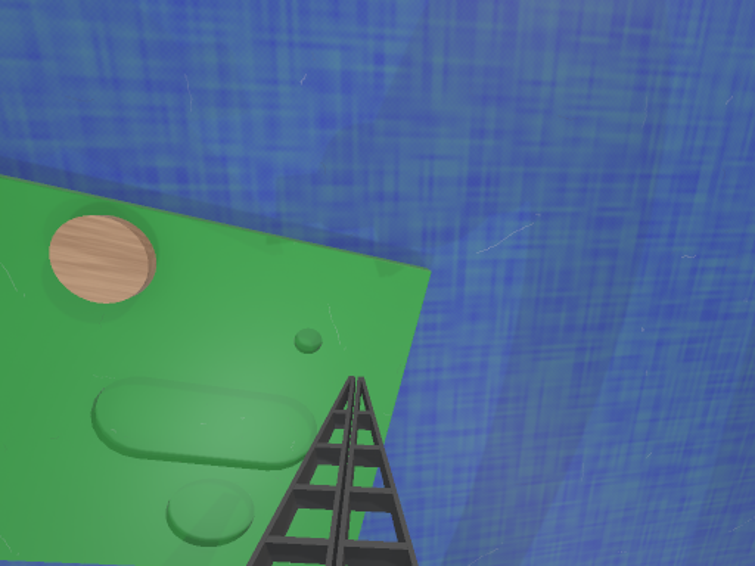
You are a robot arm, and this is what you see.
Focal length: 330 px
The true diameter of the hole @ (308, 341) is 0.015 m.
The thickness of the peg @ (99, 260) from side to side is 0.041 m.
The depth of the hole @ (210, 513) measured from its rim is 0.003 m.
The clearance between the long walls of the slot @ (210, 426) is 0.051 m.
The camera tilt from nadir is 15 degrees.
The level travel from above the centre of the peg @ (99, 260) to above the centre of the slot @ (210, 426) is 0.103 m.
